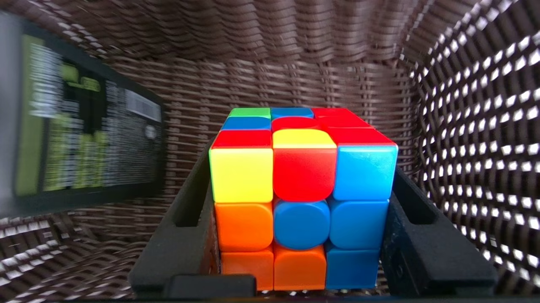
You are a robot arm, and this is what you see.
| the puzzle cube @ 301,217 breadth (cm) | 2.0 |
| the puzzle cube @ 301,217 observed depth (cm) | 9.4 |
